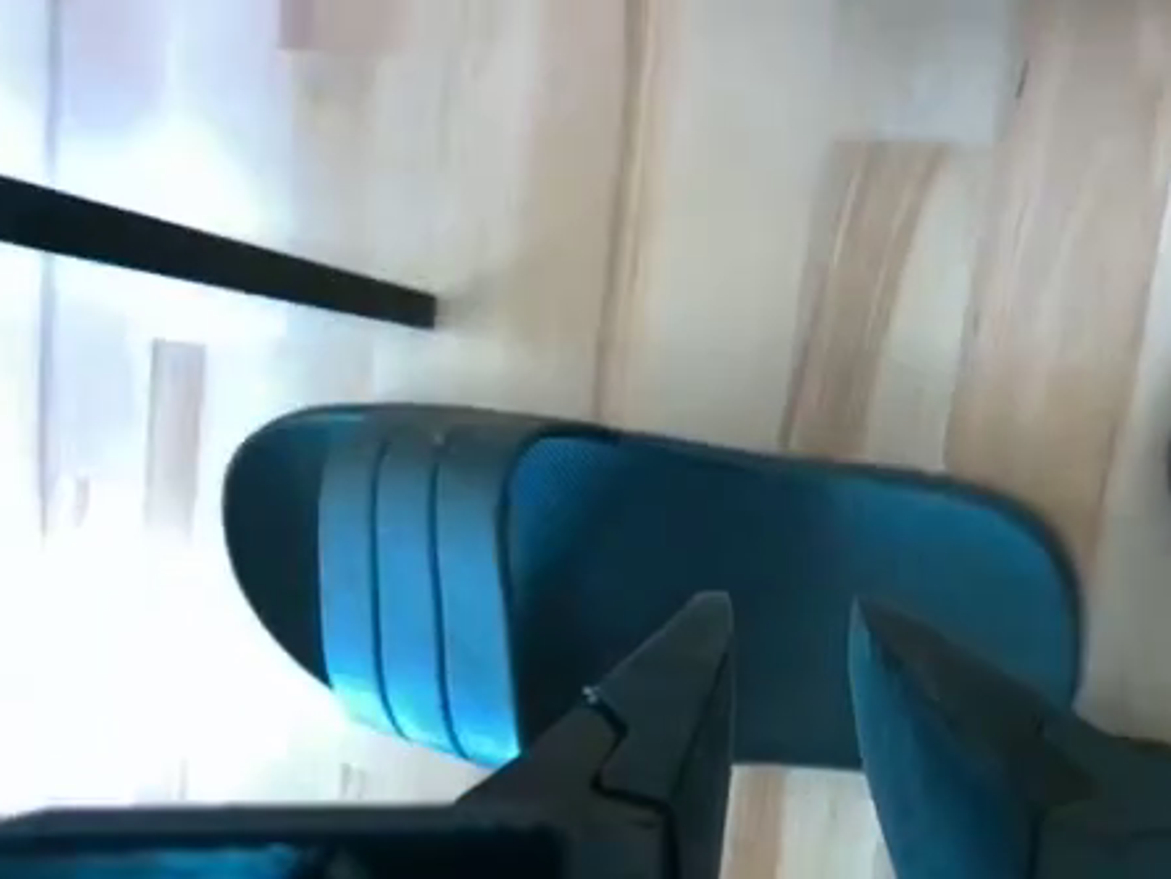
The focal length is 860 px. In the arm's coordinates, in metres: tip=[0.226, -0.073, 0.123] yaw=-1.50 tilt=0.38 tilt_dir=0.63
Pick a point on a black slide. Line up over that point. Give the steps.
Black slide: at (630, 593)
Spot straight below the gripper: (848, 544)
Offset right in the picture ≈ -0.058 m
Offset up in the picture ≈ -0.014 m
Picture right, in the arm's axes = (cos(yaw), sin(yaw)) = (cos(-1.50), sin(-1.50)) = (0.071, -0.997)
Picture up, in the arm's axes = (-sin(yaw), cos(yaw)) = (0.997, 0.071)
Move = offset right * picture right + offset up * picture up = -0.058 * (0.071, -0.997) + (-0.014) * (0.997, 0.071) = (-0.018, 0.057) m
Target = tip + move = (0.226, -0.073) + (-0.018, 0.057) = (0.208, -0.016) m
Length of the move = sqrt((-0.018)^2 + 0.057^2) = 0.060 m
Lined up already (within 0.02 m)? 0.060 >= 0.02, so no
